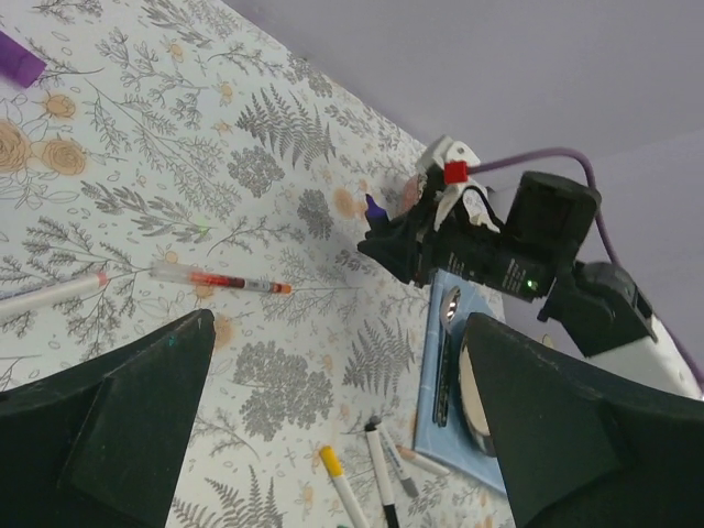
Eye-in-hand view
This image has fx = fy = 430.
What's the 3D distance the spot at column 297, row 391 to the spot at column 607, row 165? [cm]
approx. 79.6 cm
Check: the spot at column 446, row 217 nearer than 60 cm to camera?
yes
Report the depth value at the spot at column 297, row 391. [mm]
approx. 429 mm
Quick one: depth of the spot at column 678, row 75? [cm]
approx. 64.1 cm
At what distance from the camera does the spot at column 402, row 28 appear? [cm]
approx. 53.3 cm
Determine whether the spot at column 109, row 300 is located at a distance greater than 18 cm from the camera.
yes
